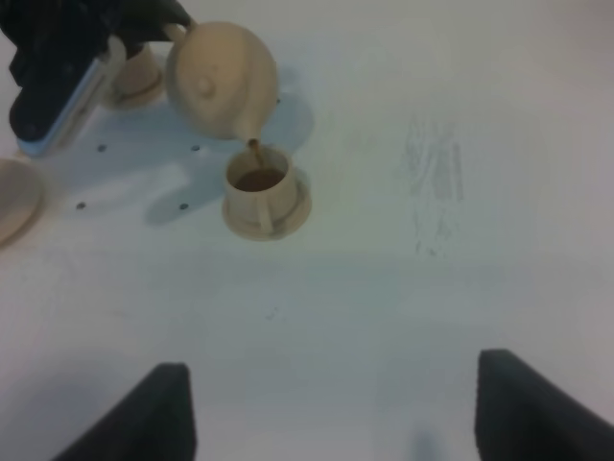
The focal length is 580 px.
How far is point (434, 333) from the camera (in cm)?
38.1
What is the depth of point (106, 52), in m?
0.311
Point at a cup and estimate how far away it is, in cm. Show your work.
Position in the image: (270, 213)
Edge pixels: (266, 146), (266, 239)
Size in pixels = 239 - 146 = 93 px
Physical size: about 7.3 cm
Distance = focal length * physical size / size in pixels = 580 * 7.3 / 93 = 45.5 cm
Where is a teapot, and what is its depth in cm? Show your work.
Position in the image: (221, 67)
Edge pixels: (222, 22), (222, 138)
Size in pixels = 138 - 22 = 116 px
Physical size: about 7.3 cm
Distance = focal length * physical size / size in pixels = 580 * 7.3 / 116 = 36.5 cm
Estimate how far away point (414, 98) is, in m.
0.533
